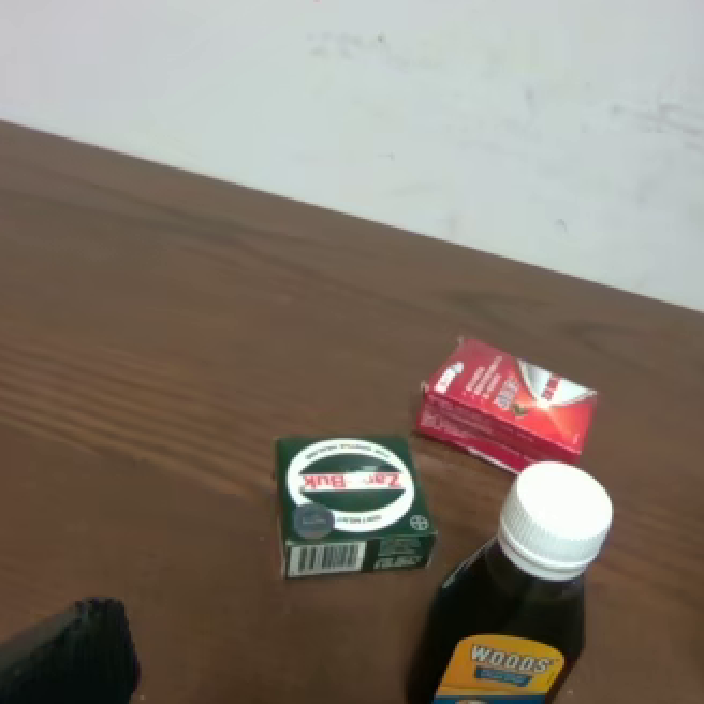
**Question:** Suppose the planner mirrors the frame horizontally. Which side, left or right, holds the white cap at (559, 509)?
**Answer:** left

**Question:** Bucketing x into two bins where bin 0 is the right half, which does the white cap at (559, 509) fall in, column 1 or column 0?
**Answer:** column 0

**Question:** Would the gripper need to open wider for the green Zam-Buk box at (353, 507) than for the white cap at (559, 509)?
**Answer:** yes

